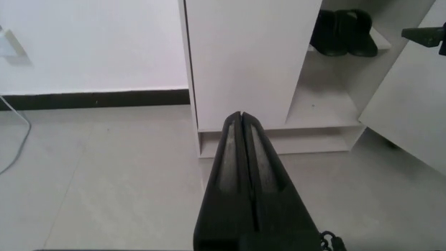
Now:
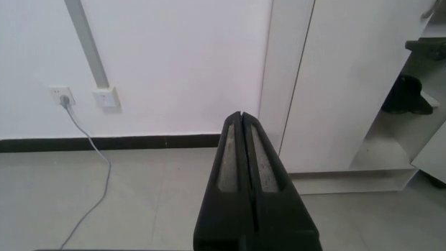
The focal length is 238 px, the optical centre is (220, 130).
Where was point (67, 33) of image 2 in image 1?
out of view
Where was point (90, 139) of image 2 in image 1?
[3, 98]
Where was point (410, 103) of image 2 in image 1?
[353, 43]
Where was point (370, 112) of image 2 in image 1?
[297, 52]
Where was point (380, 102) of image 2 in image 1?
[307, 38]
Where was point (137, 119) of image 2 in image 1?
[52, 73]
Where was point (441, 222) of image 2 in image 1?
[388, 184]
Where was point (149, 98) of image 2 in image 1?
[57, 46]
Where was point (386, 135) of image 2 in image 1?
[339, 88]
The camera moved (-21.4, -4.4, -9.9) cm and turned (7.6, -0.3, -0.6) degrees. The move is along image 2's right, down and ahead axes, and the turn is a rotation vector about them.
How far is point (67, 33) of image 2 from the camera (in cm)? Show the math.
In image 1: out of view, so can't triangulate
Depth by eye: about 65.3 cm
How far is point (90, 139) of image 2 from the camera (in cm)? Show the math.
In image 1: (3, 98)
Lens distortion: small
Without the rotation = (3, 98) rotated by (-7.6, 0.3, 0.6) degrees = (7, 128)
Parallax in x = 7 - 90 = -83 px
Pixels from centre = 7 - 220 = -213 px
Depth = (focal length * move right - pixels from centre * move ahead) / parallax = (238 * (-21.4) - (-213) * (-9.9)) / (-83) = (-5093.2 - 2108.7) / (-83) = -7201.9 / (-83) = 86.8 cm
